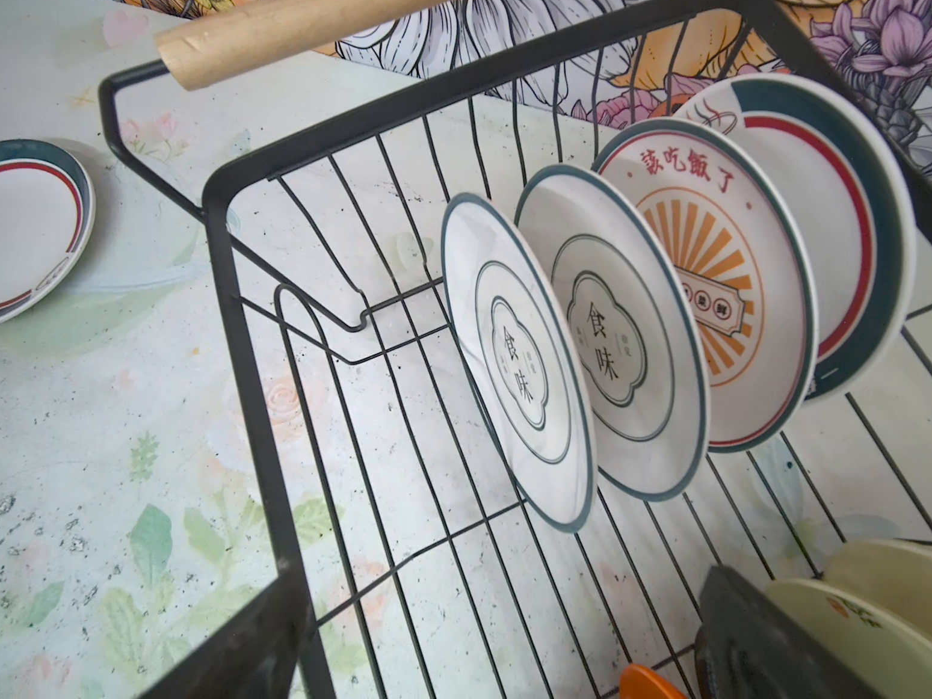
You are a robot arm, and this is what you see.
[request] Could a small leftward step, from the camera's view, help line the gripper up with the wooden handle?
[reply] Yes
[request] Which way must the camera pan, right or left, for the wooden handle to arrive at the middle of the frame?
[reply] Left
